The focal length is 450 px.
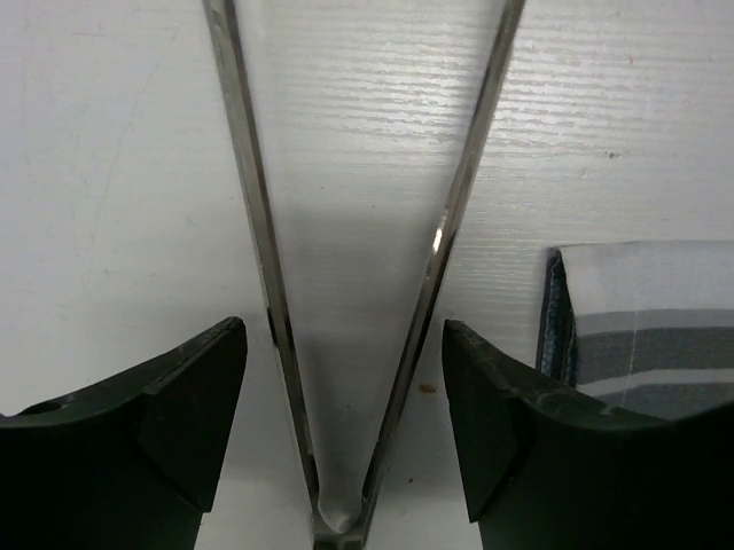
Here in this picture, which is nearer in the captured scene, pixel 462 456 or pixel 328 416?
pixel 462 456

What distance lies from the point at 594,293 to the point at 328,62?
111 millimetres

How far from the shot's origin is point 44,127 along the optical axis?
158 millimetres

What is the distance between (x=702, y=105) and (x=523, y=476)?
13.1 cm

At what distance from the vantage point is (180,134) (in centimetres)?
15.4

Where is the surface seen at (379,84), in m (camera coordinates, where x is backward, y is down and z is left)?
(-0.144, -0.063, -0.007)

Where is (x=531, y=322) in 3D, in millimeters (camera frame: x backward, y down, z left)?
(-156, 15, -60)

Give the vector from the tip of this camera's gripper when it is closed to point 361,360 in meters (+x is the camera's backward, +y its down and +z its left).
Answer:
(-0.015, 0.013, -0.007)

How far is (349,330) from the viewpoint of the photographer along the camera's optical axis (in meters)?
0.163

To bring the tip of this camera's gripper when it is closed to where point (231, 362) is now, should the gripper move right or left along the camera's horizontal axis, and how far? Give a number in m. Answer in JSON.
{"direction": "left", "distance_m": 0.033}

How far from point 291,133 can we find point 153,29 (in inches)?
2.25

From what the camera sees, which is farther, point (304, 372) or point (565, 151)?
point (304, 372)

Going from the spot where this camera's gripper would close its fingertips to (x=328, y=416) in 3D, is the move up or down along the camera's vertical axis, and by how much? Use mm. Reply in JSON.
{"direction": "down", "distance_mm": 35}

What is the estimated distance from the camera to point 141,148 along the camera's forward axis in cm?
15.6

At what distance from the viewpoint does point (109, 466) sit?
7.2cm

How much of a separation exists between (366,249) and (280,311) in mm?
39

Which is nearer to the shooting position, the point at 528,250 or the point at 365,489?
the point at 528,250

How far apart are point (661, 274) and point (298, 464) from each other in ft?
0.475

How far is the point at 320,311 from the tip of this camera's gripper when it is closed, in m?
0.016

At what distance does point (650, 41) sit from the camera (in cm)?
13.5

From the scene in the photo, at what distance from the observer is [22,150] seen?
0.160 m

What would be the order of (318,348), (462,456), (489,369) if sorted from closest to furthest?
(489,369) < (462,456) < (318,348)

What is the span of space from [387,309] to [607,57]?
0.106m

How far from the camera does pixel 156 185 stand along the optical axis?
0.158 meters

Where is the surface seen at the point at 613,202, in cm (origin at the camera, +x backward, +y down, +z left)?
(-14.5, -2.5, -8.3)

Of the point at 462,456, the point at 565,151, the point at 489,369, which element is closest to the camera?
the point at 489,369

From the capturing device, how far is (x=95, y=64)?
0.151 metres
